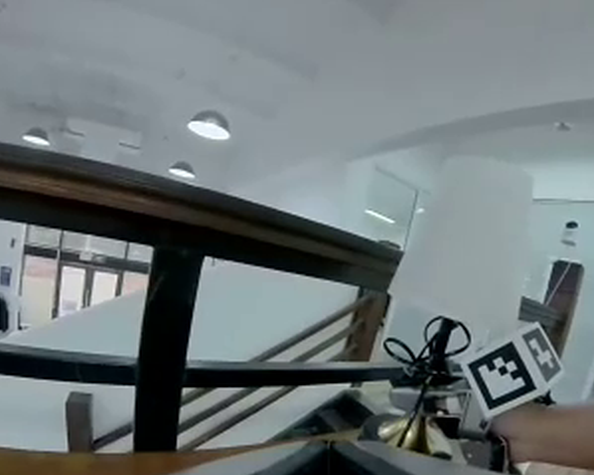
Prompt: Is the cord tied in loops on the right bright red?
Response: No, it's black.

Prompt: How far is the spot at pixel (358,388) from me, looking through this camera?
Response: approximately 7.3 feet

Prompt: Estimate the distance from the camera to the point located at (90,185).
Response: approximately 0.9 feet

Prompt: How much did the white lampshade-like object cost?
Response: I can't tell its price from the photo.

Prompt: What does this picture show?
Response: It shows a tilted indoor view with a dark railing, a staircase, hanging ceiling lights, a pale shade-like object, a looped black cord and a black-and-white square marker.

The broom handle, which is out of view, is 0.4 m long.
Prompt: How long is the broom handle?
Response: The broom handle is 0.4 m long.

